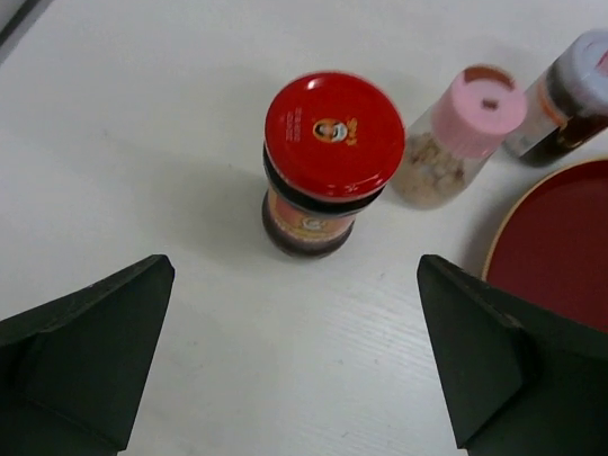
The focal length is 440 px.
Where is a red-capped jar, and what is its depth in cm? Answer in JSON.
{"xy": [333, 128], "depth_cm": 20.4}
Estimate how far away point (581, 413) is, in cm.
6.2
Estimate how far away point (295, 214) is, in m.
0.238
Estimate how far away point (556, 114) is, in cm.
30.9
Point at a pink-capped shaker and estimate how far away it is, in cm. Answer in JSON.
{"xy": [481, 108], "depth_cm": 24.9}
